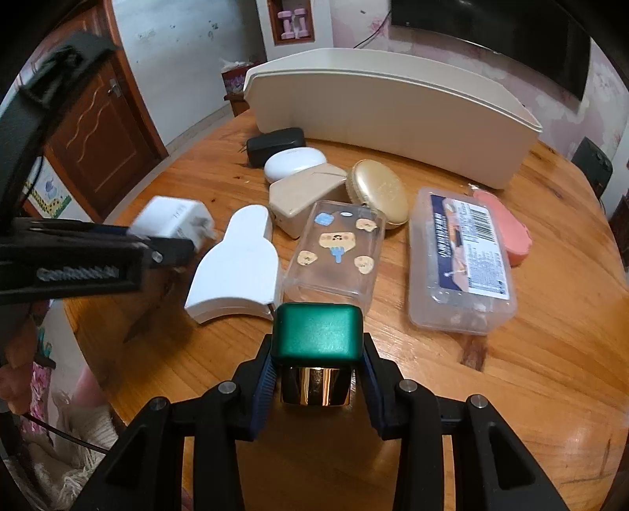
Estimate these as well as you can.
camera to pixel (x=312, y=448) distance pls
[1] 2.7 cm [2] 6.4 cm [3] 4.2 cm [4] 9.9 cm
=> [4]
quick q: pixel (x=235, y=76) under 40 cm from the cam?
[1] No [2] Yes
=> [1]
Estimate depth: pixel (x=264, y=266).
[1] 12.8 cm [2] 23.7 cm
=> [1]
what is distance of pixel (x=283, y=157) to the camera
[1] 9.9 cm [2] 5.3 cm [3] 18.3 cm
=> [3]
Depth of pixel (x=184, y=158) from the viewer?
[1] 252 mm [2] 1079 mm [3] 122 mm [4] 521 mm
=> [1]
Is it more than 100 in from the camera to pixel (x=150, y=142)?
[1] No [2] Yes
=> [1]
